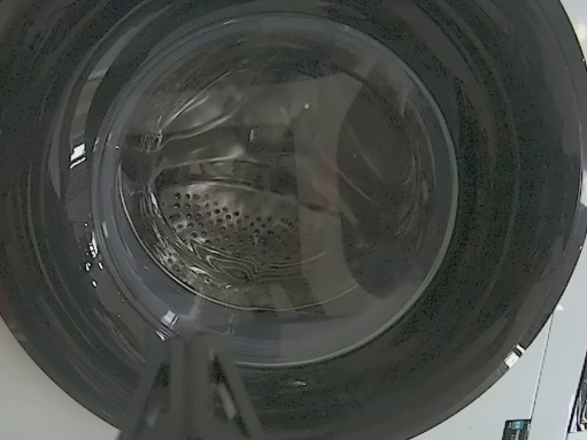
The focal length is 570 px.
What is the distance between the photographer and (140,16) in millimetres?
367

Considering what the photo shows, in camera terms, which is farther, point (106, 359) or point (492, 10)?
point (106, 359)

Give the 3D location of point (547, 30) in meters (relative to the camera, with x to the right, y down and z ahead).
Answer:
(0.149, -0.113, 0.364)

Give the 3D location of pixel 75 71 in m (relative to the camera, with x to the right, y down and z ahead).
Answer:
(-0.151, -0.104, 0.374)

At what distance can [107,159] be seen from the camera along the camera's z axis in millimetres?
421

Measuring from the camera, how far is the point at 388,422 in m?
0.470

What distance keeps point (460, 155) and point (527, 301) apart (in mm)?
119

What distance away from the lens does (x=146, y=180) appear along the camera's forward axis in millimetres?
441

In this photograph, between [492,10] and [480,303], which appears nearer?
[492,10]

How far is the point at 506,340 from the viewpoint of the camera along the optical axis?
448 mm

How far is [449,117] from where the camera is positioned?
41.2 centimetres

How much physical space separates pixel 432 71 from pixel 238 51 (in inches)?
5.25

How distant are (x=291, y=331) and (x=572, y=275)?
0.222m

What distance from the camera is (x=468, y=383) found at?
46.1 cm

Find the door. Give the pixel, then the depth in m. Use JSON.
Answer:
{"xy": [504, 137], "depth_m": 0.401}

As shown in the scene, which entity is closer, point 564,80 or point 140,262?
point 564,80

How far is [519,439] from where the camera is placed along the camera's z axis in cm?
52.7

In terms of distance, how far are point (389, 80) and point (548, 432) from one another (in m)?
0.349
